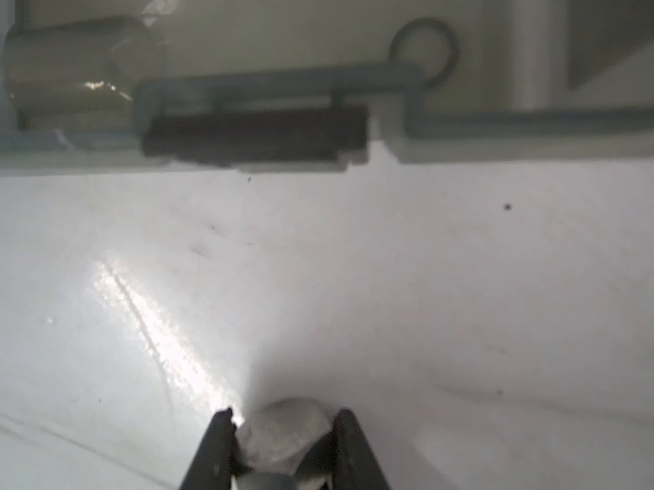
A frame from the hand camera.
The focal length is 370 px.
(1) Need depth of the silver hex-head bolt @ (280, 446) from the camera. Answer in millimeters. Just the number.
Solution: 80
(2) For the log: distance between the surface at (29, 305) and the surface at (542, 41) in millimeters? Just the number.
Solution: 155
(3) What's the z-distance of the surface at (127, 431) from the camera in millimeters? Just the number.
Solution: 110
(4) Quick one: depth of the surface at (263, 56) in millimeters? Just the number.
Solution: 95
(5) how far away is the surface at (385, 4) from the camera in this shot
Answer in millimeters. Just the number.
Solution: 91
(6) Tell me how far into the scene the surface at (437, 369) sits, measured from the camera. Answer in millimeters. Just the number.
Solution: 98
